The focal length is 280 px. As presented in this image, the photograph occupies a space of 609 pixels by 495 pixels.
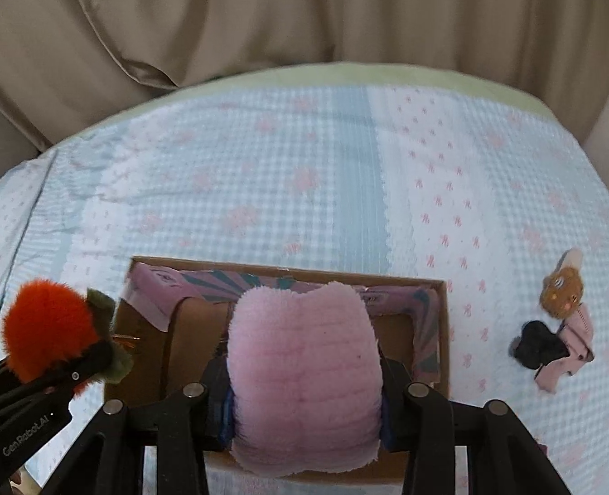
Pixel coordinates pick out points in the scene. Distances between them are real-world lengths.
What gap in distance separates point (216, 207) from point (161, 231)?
0.095m

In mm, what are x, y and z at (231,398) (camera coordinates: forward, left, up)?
(76, 23, -47)

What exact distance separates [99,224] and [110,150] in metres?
0.240

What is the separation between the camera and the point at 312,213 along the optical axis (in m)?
0.360

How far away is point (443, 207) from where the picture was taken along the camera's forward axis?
339 mm

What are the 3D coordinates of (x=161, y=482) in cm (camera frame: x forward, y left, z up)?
(3.8, 3.1, -5.0)

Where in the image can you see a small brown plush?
(563, 294)

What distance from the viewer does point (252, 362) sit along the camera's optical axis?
7.8cm

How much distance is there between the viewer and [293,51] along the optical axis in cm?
56.1

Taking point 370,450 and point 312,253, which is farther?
point 312,253

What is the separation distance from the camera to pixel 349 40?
1.759ft

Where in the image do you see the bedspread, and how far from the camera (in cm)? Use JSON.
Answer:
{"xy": [302, 161], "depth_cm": 40.3}

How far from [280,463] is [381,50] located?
29.72 inches

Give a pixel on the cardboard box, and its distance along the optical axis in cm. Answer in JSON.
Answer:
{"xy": [443, 342], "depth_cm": 18.9}

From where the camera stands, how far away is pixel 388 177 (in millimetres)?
371

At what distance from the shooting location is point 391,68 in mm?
514

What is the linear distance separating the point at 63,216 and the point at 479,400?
82.5cm

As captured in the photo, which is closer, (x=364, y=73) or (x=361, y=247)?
(x=361, y=247)

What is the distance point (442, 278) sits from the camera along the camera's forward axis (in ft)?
0.980

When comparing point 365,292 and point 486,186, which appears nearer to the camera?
point 365,292
